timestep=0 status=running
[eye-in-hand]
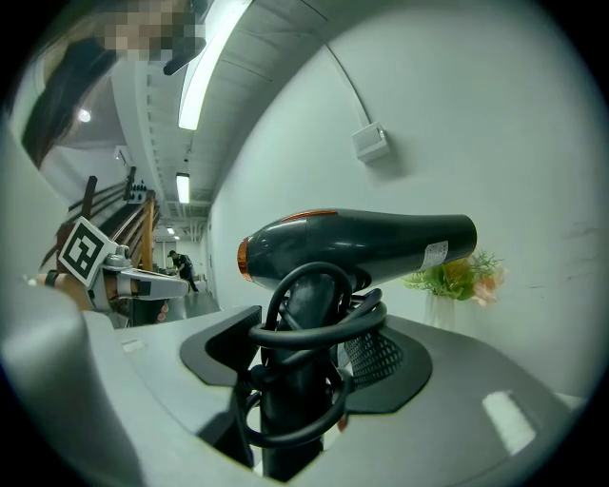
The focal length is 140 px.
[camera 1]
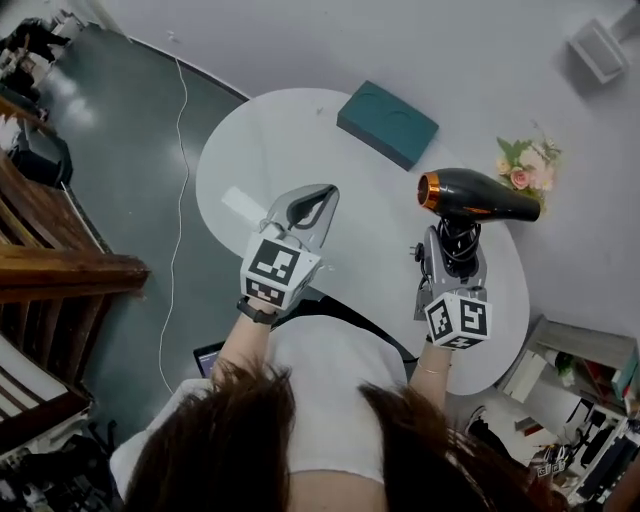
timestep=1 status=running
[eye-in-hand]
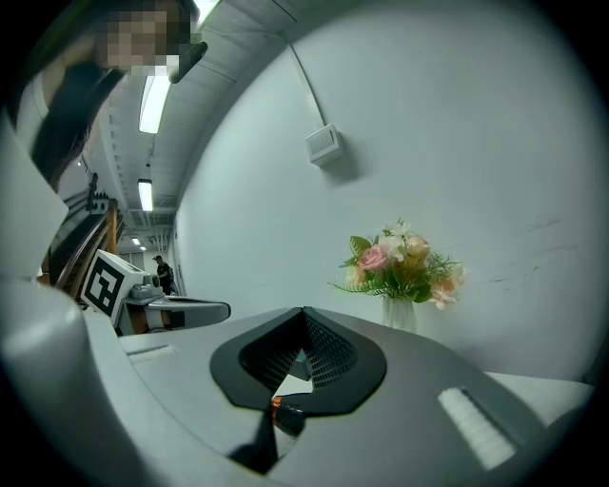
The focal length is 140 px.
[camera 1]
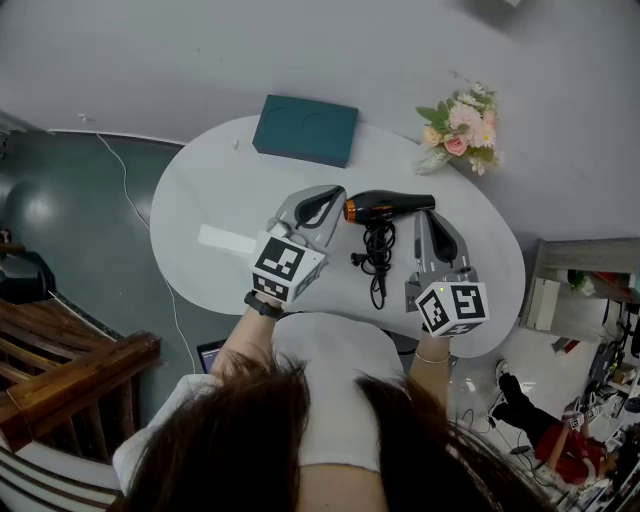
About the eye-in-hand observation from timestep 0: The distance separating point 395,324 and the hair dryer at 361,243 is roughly six centimetres.
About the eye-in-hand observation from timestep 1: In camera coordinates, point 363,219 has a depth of thirty-two centimetres.
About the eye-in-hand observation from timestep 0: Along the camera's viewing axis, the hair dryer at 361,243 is eleven centimetres out.
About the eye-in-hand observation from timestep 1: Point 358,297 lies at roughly thirty-four centimetres from the camera.
